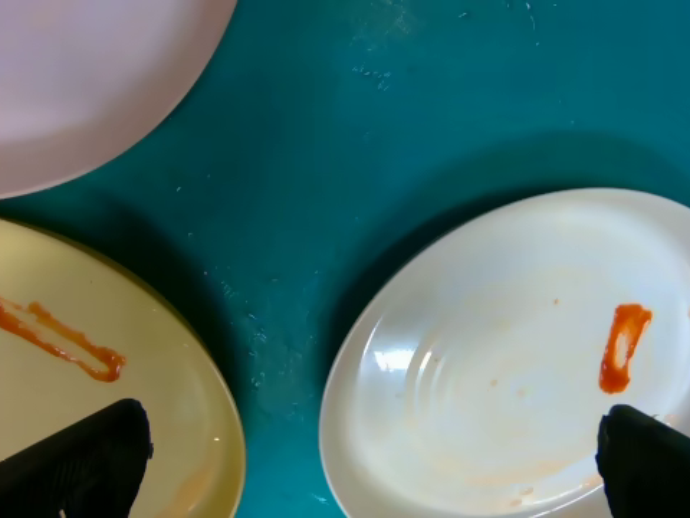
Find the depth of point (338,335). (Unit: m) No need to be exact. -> 0.19 m
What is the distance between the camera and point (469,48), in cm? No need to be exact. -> 15 cm
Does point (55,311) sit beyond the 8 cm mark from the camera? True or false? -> True
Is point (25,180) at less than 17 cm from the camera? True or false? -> True
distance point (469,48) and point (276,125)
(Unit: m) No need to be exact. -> 0.07 m
